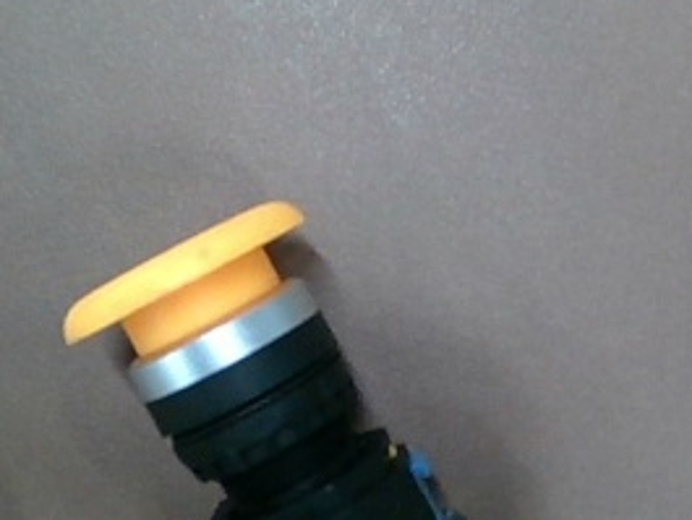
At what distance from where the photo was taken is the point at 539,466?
0.559ft

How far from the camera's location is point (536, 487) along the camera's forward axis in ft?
0.559

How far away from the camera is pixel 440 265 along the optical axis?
0.561ft

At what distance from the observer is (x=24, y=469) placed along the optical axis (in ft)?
0.571

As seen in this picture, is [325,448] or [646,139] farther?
[646,139]

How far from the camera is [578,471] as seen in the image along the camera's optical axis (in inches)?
6.70

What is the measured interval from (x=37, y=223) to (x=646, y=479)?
0.112m

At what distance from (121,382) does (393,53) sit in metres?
0.072

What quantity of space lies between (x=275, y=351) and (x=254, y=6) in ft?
0.206

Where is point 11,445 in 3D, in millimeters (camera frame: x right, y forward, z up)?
(-56, 174, -31)

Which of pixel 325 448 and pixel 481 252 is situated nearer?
pixel 325 448

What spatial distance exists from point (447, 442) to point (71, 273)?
70 mm

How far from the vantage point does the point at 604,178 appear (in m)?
0.170

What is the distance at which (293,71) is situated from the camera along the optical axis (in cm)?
17.2

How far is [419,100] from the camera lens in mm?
171

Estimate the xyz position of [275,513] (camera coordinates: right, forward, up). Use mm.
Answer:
(-10, 144, -36)

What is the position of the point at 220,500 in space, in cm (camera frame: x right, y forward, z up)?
(-2.1, 17.3, -4.1)

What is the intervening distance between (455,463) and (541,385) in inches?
0.78

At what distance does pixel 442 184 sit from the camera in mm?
171

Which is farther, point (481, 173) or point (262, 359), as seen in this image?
point (481, 173)
